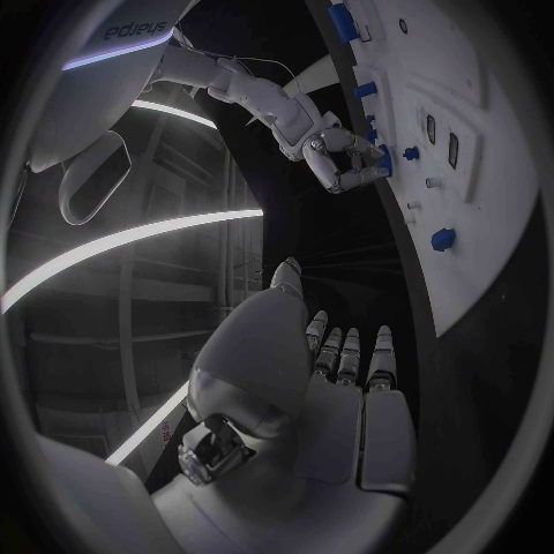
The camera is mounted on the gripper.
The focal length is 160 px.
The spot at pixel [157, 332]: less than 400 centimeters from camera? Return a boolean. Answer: true
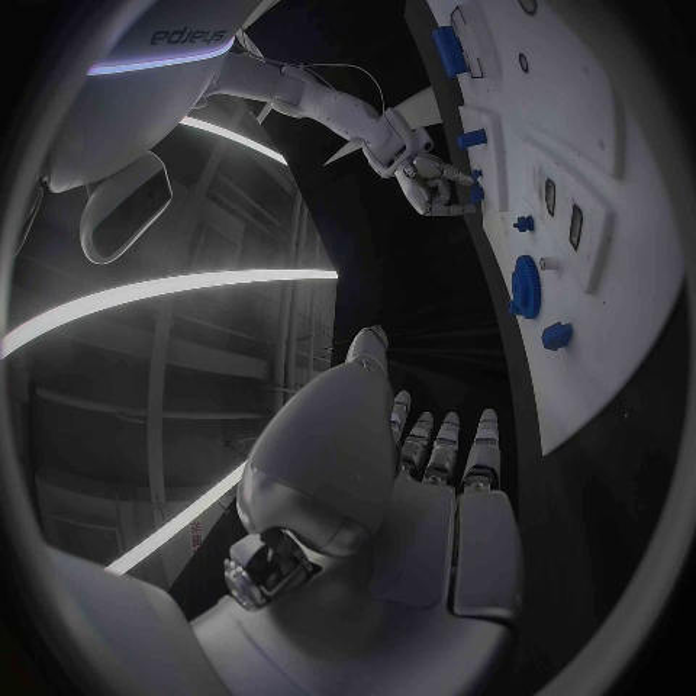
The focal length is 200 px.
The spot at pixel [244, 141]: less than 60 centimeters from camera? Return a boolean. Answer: false
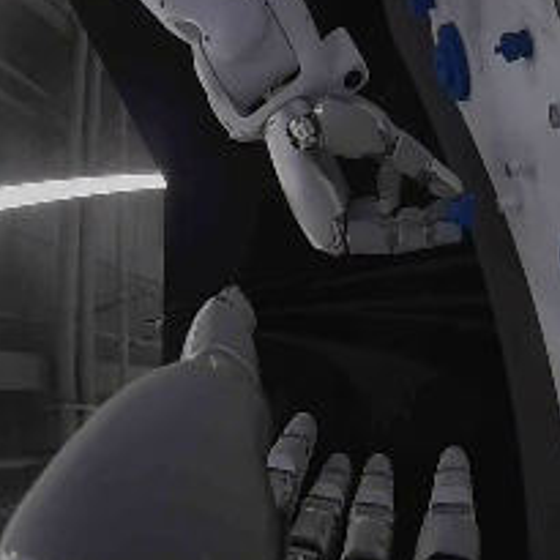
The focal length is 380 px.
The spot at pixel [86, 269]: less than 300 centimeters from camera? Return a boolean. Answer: true
